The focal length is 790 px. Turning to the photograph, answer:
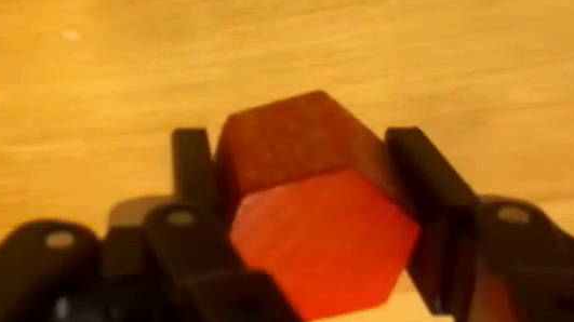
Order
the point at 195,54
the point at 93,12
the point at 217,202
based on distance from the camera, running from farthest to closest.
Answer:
the point at 195,54, the point at 93,12, the point at 217,202

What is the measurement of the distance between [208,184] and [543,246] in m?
0.054

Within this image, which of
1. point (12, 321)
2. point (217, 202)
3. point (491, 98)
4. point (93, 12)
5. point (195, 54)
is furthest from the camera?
point (491, 98)

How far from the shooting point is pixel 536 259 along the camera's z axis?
12.2 cm

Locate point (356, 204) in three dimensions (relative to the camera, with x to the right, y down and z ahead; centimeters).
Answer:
(1.2, 0.8, 14.5)

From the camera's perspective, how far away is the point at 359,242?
0.150 meters

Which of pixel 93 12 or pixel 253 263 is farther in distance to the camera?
pixel 93 12

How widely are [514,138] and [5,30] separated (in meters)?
0.224

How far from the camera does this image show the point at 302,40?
1.036 ft

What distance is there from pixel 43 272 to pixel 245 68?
0.737 ft

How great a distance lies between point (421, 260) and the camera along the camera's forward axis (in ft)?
0.502

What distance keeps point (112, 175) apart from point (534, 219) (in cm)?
26.1

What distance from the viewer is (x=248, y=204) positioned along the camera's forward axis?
140 millimetres

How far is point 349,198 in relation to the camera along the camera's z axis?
0.144 m

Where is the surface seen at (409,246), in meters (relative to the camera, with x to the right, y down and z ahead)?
(0.022, 0.016, 0.154)

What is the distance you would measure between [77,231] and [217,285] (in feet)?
0.093

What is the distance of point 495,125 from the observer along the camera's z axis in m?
0.361

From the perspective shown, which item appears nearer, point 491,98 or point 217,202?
point 217,202

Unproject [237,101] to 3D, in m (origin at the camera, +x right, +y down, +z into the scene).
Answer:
(-0.022, -0.026, 0.337)

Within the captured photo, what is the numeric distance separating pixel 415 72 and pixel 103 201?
159mm

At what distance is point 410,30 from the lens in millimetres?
317

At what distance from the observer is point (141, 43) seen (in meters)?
0.309

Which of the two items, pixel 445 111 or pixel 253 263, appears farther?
pixel 445 111
